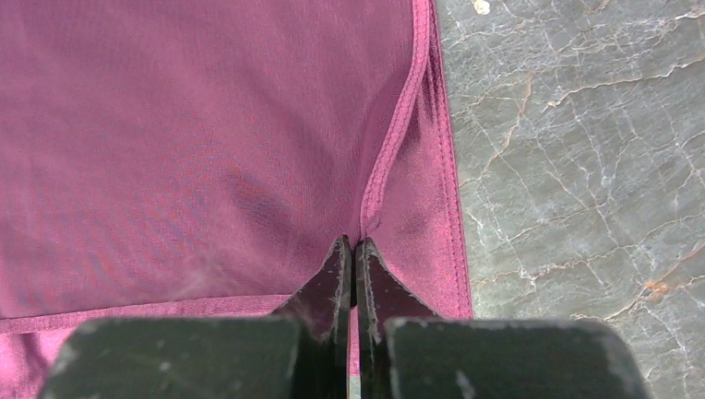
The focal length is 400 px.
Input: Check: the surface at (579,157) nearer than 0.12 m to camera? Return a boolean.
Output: False
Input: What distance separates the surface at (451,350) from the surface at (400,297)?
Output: ~0.06 m
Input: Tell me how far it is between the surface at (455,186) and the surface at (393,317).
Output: ~0.11 m
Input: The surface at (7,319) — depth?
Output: ~0.21 m
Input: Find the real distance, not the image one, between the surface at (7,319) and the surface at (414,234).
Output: ~0.22 m
